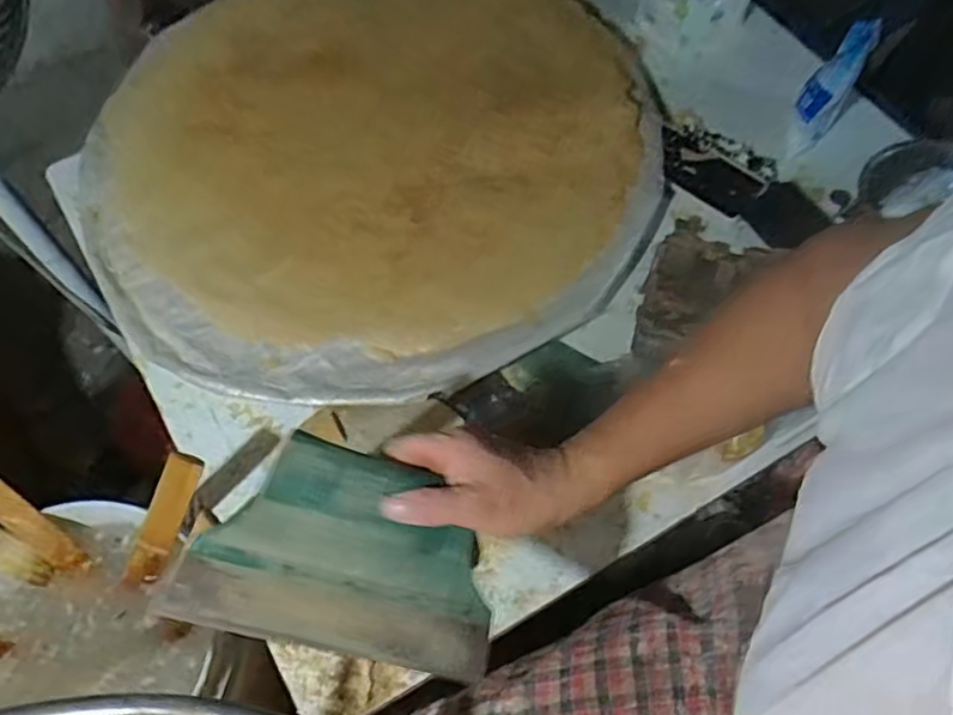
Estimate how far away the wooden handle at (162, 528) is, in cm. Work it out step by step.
Opposite edges: (190, 455), (135, 588)
True size ≈ 13.7 cm
Size in pixels = √((190 − 135)² + (588 − 455)²) = 144 px
Focal length ≈ 730 px
Distance from the camera = focal length × true size ÷ size in pixels = 730 × 13.7 ÷ 144 = 69.5 cm
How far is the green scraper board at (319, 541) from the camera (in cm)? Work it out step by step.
Opposite edges: (161, 579), (489, 649)
True size ≈ 20.7 cm
Size in pixels = √((489 − 161)² + (649 − 579)²) = 335 px
Distance from the camera = focal length × true size ÷ size in pixels = 730 × 20.7 ÷ 335 = 45.1 cm
